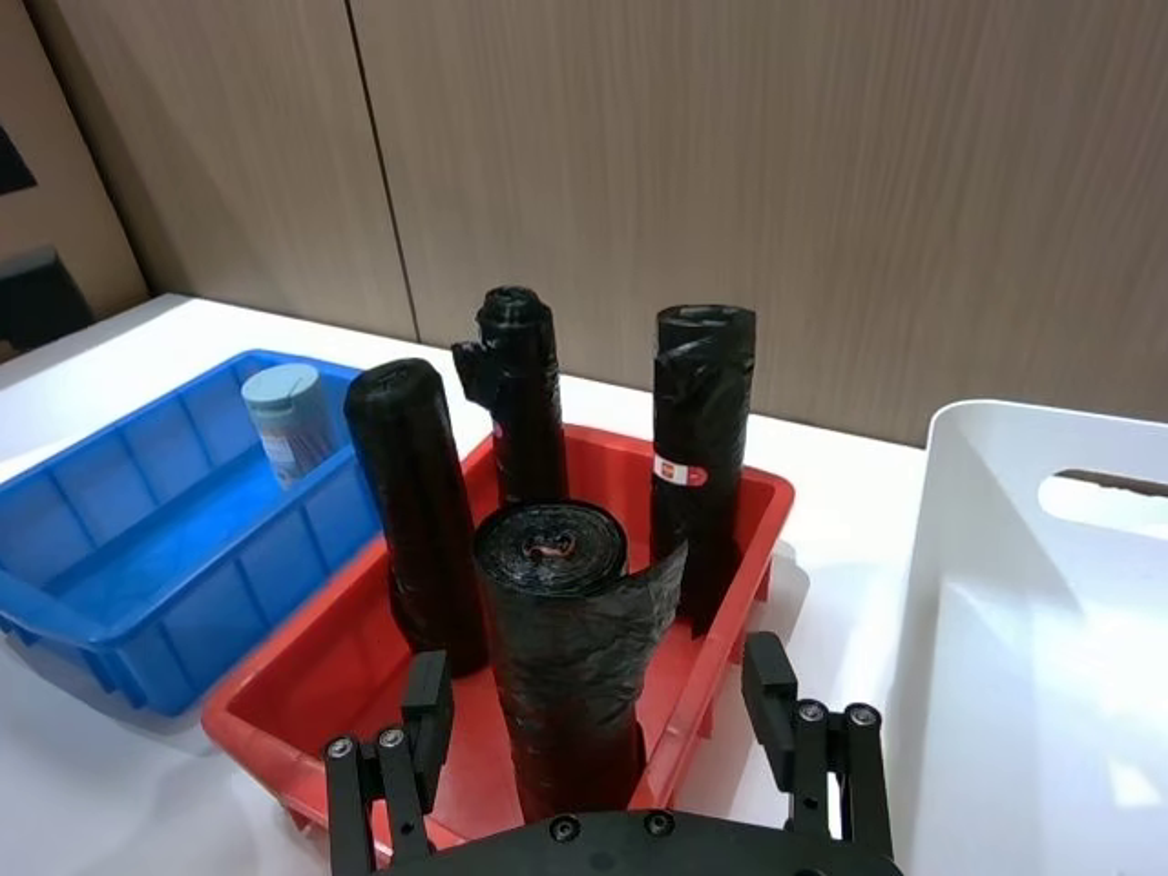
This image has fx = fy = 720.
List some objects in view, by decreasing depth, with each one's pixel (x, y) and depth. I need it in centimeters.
1. blue plastic bin: [156, 550], 46.6 cm
2. cylindrical container: [285, 404], 45.7 cm
3. cylindrical container: [511, 371], 36.4 cm
4. red plastic bin: [340, 665], 33.3 cm
5. white plastic bin: [1026, 729], 32.7 cm
6. black plastic bag roll: [705, 353], 31.5 cm
7. cylindrical container: [396, 413], 28.3 cm
8. black plastic bag roll: [573, 634], 19.8 cm

